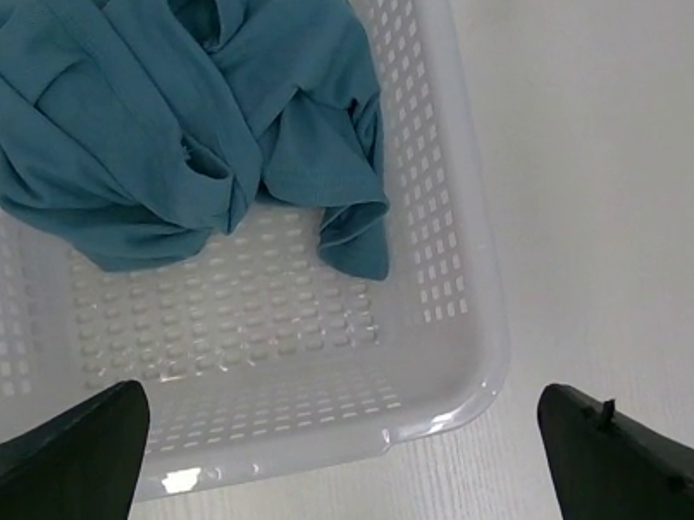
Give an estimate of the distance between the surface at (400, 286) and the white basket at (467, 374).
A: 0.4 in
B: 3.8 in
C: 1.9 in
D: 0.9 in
B
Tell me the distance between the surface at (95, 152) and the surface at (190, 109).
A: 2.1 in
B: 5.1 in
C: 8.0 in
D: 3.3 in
A
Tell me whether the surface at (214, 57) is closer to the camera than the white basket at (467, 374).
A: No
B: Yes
A
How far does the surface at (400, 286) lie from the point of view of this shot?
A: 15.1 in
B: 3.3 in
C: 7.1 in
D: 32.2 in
A
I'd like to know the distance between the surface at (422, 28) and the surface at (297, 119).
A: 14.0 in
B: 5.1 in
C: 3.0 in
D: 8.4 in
C
